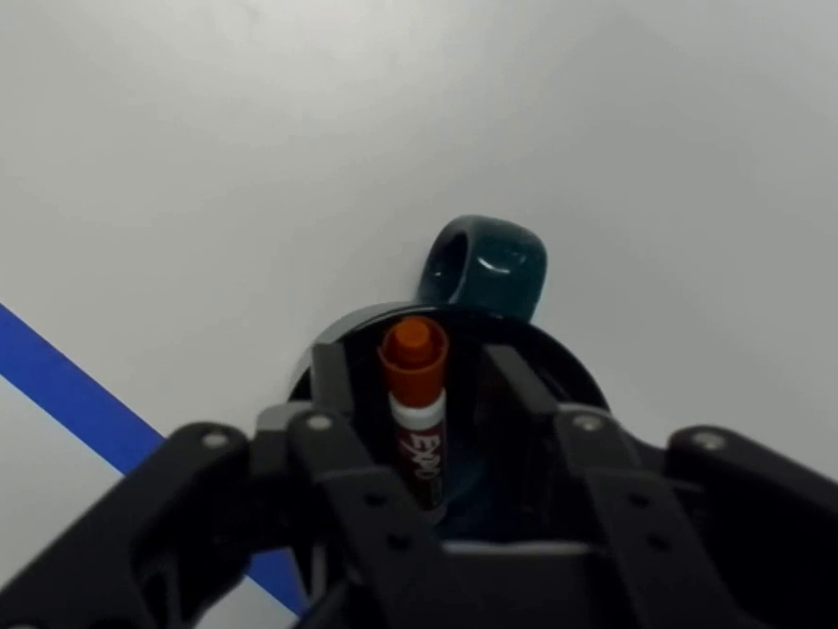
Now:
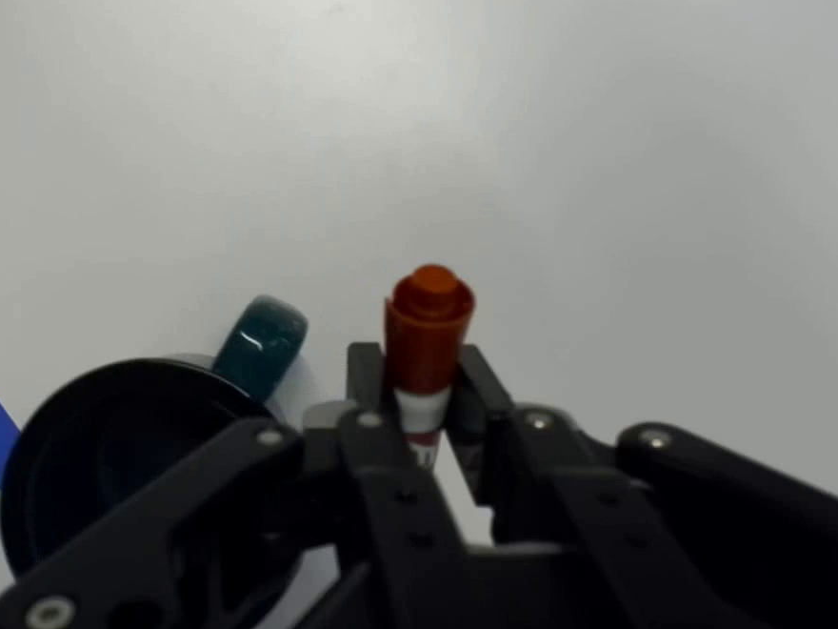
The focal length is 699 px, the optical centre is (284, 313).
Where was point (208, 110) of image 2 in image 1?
[323, 82]
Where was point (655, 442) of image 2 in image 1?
on the gripper
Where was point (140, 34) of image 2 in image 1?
[228, 17]
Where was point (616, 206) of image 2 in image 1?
[798, 71]
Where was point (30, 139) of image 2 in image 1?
[140, 164]
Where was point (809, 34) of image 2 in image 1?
out of view
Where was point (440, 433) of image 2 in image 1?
moved
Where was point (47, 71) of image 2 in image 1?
[138, 85]
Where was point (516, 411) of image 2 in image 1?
on the gripper
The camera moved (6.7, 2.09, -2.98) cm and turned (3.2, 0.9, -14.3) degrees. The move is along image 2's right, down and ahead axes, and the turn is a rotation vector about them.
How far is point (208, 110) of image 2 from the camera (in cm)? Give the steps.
Same point in image 1: (323, 82)
Lens distortion: small
Without the rotation = (323, 82) rotated by (-3.2, -0.9, 14.3) degrees = (362, 139)
Parallax in x = 362 - 208 = 154 px
Pixels from centre = 362 - 284 = 78 px
Depth = (focal length * move right - pixels from centre * move ahead) / parallax = (699 * 6.7 - 78 * (-2.98)) / 154 = (4683.3 - (-232.44)) / 154 = 4915.74 / 154 = 31.9 cm
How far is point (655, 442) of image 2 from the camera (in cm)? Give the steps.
Same point in image 1: it moves with the camera, so can't triangulate
Depth ~ 11.9 cm
